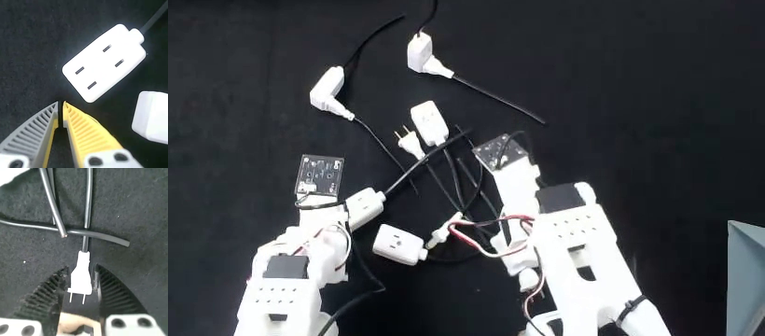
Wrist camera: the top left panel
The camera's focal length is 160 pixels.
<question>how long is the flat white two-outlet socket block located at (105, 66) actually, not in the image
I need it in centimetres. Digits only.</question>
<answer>5.5</answer>
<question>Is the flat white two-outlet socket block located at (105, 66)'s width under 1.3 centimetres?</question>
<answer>no</answer>
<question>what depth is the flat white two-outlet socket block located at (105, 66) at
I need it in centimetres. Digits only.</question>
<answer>9.7</answer>
